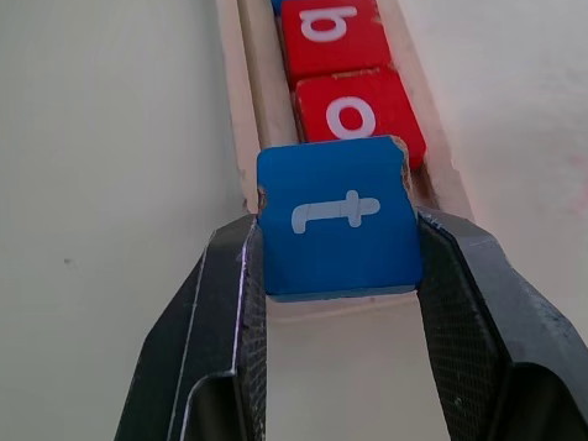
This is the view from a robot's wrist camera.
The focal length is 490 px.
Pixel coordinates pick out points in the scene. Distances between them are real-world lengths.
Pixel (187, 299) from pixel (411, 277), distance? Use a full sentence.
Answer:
The estimated distance from pixel (411, 277) to pixel (187, 299) is 0.041 meters.
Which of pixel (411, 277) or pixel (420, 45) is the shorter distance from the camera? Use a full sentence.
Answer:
Of pixel (411, 277) and pixel (420, 45), the one in front from the camera's view is pixel (411, 277).
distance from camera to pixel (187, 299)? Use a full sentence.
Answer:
Measured from the camera, pixel (187, 299) is 0.070 meters away.
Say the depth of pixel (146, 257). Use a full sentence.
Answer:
Pixel (146, 257) lies at roughly 0.132 meters from the camera.
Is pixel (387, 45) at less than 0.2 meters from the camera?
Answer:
Yes.
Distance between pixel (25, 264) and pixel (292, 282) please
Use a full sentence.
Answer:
The distance separating pixel (25, 264) and pixel (292, 282) is roughly 0.083 meters.
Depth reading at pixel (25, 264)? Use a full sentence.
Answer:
The camera sees pixel (25, 264) at a depth of 0.132 meters.
